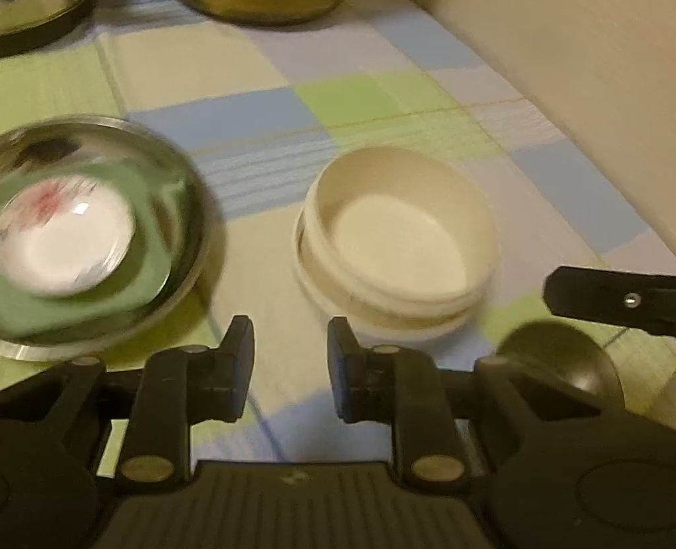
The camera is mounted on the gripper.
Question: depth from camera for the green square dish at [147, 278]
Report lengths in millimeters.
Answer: 318 millimeters

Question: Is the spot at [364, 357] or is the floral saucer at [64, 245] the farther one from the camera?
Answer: the floral saucer at [64, 245]

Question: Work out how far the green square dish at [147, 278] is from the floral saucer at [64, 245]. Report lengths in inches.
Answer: 2.7 inches

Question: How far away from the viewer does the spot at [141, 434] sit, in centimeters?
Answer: 7.0 centimeters

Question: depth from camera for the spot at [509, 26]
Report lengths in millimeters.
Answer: 561 millimeters

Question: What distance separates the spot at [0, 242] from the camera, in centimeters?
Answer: 28.5 centimeters

